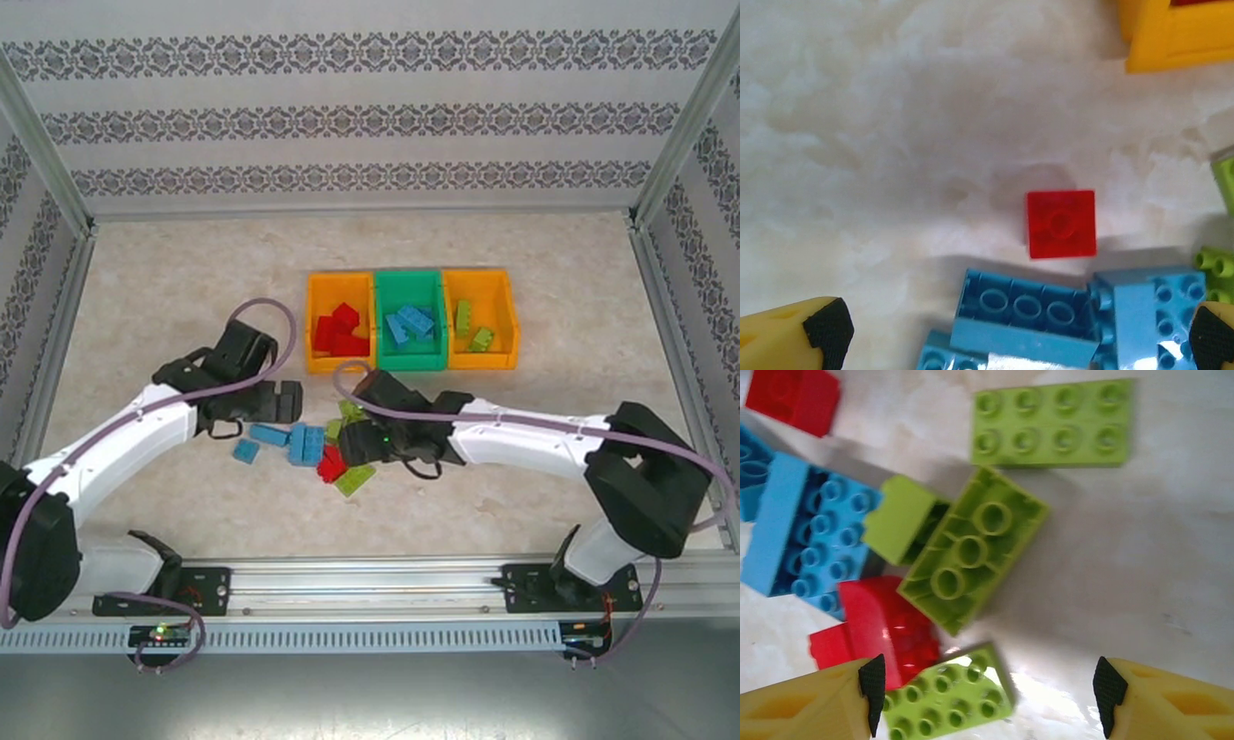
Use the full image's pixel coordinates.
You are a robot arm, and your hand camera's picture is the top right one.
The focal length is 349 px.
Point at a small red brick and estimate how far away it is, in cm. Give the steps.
Location: (1061, 224)
Edge pixels: (1027, 226), (1095, 223)
Size in pixels = √((1095 - 1027)² + (226 - 223)²) = 68 px
Real size ≈ 3.2 cm
Distance = focal length · real size / size in pixels = 349 · 3.2 / 68 = 16.4 cm
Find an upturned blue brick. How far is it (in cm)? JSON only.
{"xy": [1031, 315], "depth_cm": 16.1}
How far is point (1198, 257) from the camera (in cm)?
18.6
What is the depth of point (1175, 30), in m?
0.150
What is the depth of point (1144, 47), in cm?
15.1
